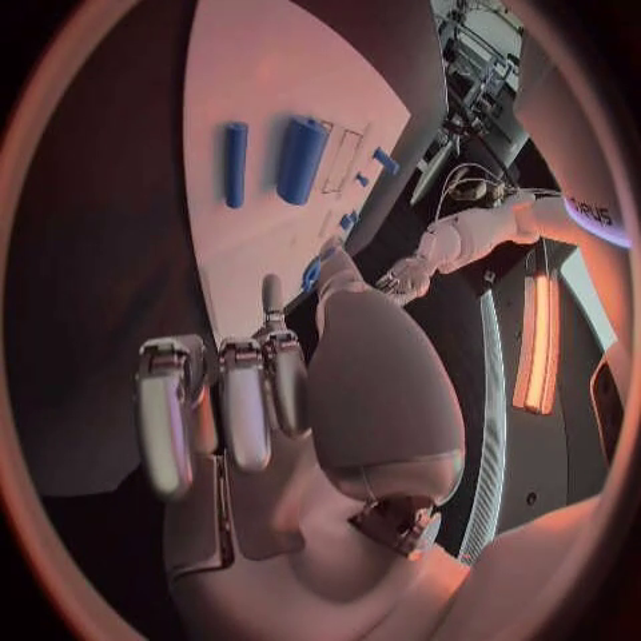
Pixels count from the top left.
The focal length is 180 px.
Let me check the distance from the point at (x=287, y=146) to the point at (x=433, y=172).
(A) 1.114 metres
(B) 1.904 metres
=> B
What's the range from the camera to the point at (x=250, y=202)?
(A) 0.081 metres
(B) 0.144 metres
=> B
From where this photo was taken, how far away is the point at (x=297, y=160)?
(A) 0.588 metres
(B) 1.286 metres
(C) 0.123 metres
(D) 0.269 metres
=> C
What is the depth value of the point at (x=172, y=196)?
(A) 0.085 metres
(B) 0.142 metres
=> A
depth from camera for the point at (x=383, y=136)
(A) 0.342 metres
(B) 0.231 metres
=> B
What's the z-distance of the point at (x=433, y=172) from the camera?
(A) 1.875 metres
(B) 1.271 metres
(C) 2.767 metres
=> B
